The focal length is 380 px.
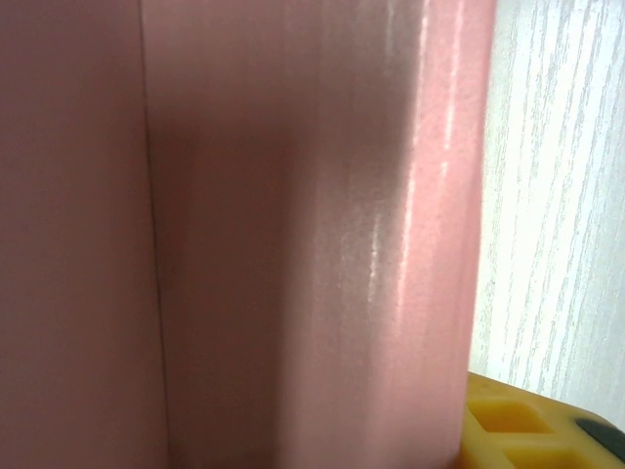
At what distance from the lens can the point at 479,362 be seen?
151mm

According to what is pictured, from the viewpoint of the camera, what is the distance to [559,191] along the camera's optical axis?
0.442 ft

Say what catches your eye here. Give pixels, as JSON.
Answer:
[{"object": "box", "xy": [292, 244]}]

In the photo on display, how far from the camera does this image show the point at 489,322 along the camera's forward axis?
0.147m

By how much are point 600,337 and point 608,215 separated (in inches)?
1.82

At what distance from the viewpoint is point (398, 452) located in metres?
0.054

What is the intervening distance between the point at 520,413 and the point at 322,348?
0.041 meters

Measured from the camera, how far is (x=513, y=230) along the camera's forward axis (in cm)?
14.0

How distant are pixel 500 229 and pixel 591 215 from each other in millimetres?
31

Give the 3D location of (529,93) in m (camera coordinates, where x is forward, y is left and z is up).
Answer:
(0.130, -0.076, 0.048)

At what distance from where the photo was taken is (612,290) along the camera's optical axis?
5.46 inches

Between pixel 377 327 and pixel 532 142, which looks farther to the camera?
pixel 532 142

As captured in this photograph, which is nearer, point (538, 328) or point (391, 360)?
point (391, 360)

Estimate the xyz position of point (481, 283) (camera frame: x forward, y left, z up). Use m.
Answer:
(0.145, -0.066, -0.019)

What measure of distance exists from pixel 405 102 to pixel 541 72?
0.376ft

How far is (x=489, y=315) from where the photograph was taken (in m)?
0.147

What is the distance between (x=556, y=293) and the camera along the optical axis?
142mm
